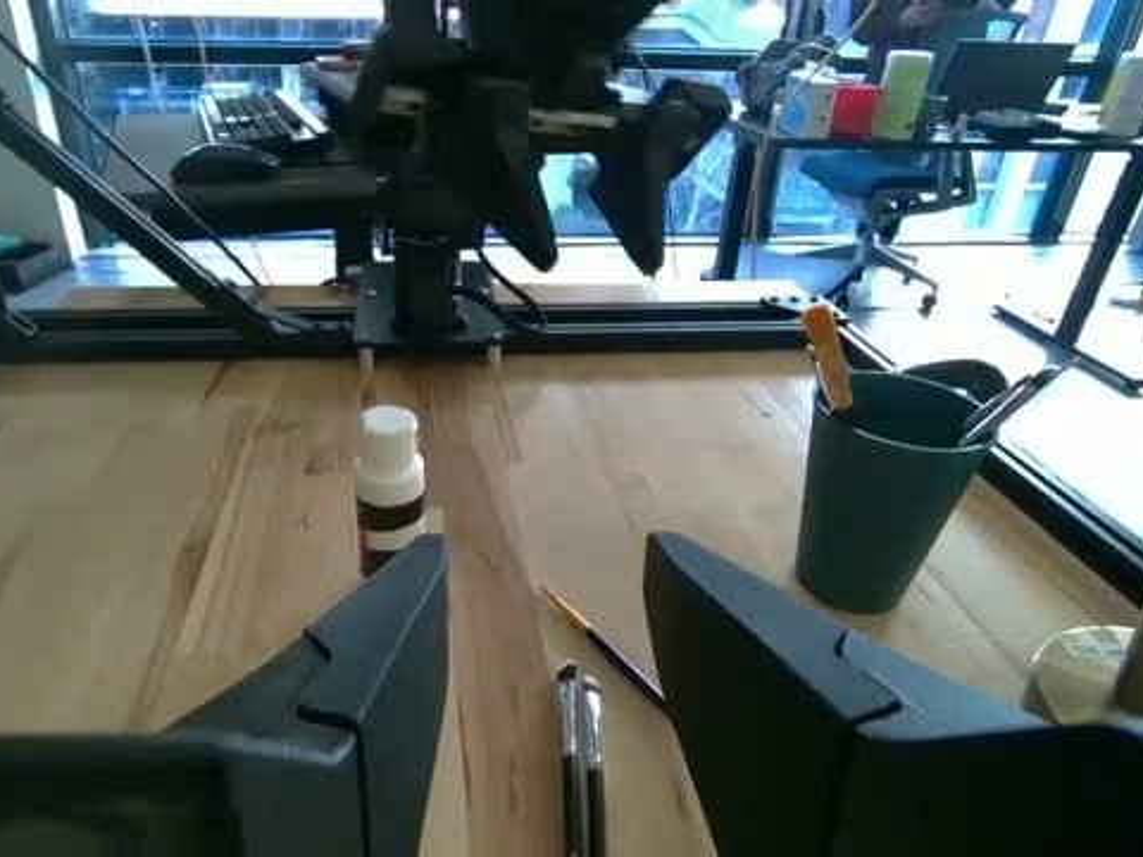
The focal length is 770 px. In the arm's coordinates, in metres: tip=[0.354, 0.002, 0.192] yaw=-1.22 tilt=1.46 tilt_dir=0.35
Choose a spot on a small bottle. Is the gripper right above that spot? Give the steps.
Small bottle: at (389, 465)
Going straight down, the gripper lands: below the picture
Offset right in the picture ≈ -0.056 m
Offset up in the picture ≈ 0.222 m
Picture right, in the arm's axes = (cos(yaw), sin(yaw)) = (cos(-1.22), sin(-1.22)) = (0.344, -0.939)
Picture up, in the arm's axes = (-sin(yaw), cos(yaw)) = (0.939, 0.344)
Move = offset right × picture right + offset up × picture up = -0.056 × (0.344, -0.939) + 0.222 × (0.939, 0.344) = (0.189, 0.129) m
Target = tip + move = (0.354, 0.002) + (0.189, 0.129) = (0.543, 0.131) m
Length of the move = √(0.189² + 0.129²) = 0.229 m
Lined up (within 0.02 m)? 0.229 ≥ 0.02, so no
